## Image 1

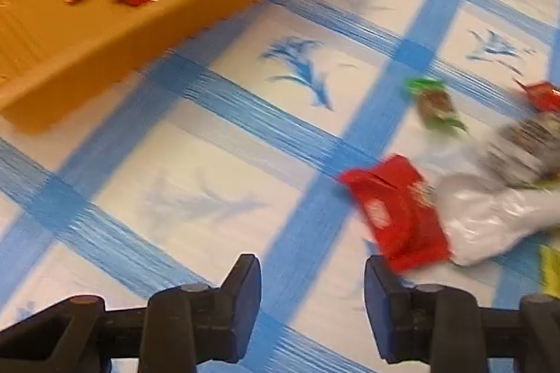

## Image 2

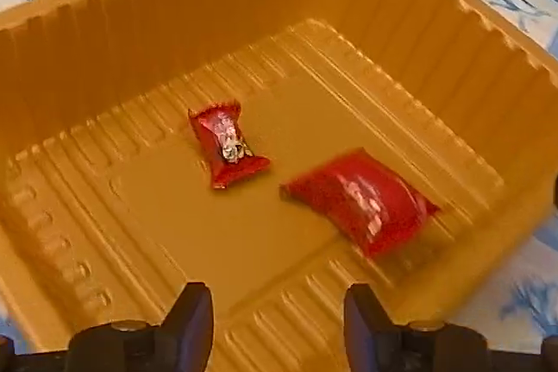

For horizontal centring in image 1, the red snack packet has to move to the left.
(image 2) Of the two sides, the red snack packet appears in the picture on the right.
